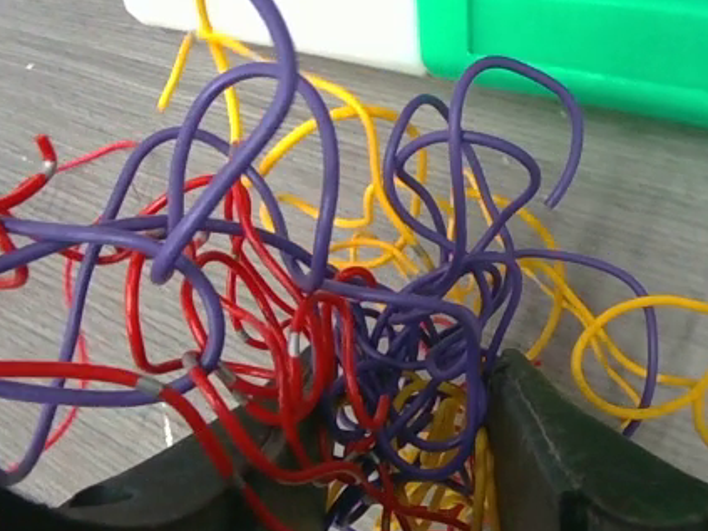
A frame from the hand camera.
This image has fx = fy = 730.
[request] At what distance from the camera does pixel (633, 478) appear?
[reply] 78 millimeters
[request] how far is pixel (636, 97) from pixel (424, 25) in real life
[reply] 58 millimeters
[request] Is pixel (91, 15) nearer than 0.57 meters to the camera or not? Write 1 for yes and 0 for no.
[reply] 1
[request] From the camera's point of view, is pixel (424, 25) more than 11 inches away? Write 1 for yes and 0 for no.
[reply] 0
